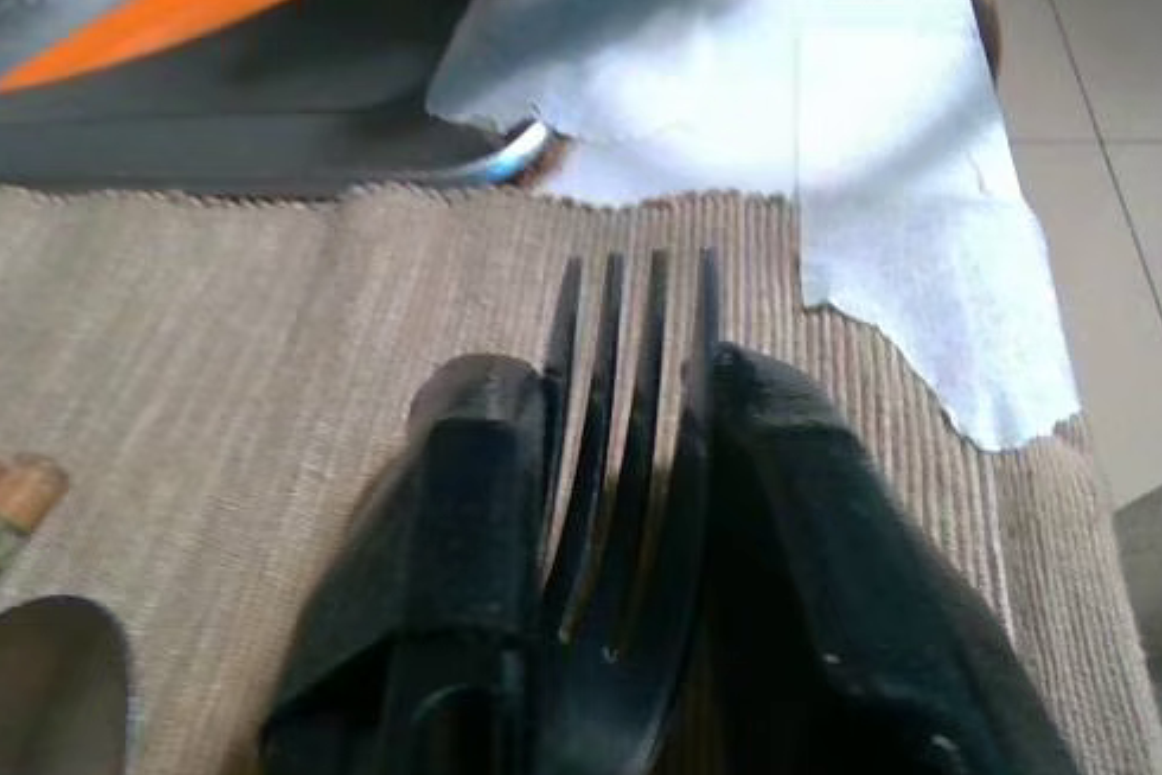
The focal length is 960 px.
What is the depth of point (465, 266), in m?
0.138
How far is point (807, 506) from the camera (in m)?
0.074
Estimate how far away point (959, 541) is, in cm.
10.1
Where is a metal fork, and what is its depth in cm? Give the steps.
Location: (622, 610)
Endpoints: (557, 554), (701, 571)
Apparent span = sqrt((701 - 557)**2 + (571 - 554)**2) = 145 px
True span ~ 1.5 cm
Distance = focal length * true span / apparent span = 960 * 1.5 / 145 = 9.9 cm
